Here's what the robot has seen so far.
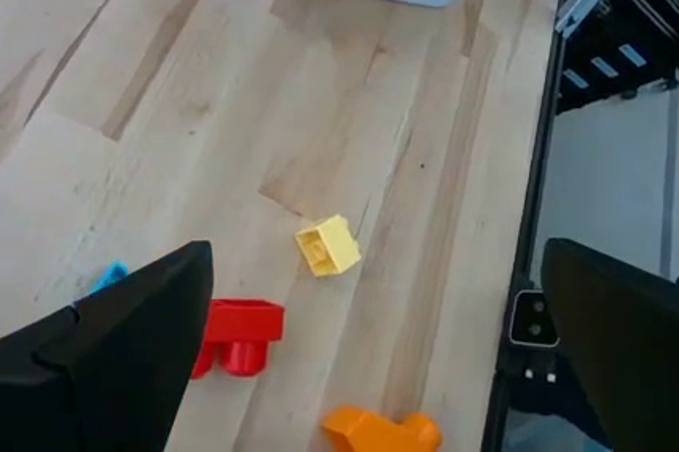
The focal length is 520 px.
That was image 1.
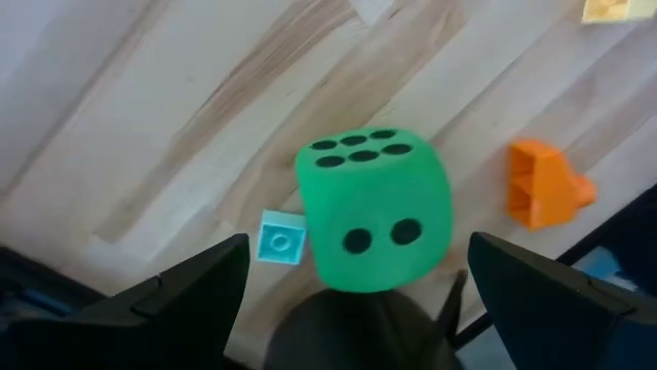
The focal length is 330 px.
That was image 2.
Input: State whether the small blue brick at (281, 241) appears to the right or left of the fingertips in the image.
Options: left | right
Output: left
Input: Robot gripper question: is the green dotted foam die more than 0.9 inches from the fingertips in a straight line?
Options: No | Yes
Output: Yes
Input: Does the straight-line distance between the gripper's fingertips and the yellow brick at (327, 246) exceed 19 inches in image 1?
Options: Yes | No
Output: No
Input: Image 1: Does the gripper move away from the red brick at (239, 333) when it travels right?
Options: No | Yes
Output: Yes
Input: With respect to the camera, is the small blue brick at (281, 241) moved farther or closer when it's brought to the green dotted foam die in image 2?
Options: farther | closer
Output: closer
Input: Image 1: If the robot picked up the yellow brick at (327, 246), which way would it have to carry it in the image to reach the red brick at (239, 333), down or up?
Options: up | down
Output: down
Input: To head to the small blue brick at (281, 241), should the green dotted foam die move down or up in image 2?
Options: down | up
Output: down
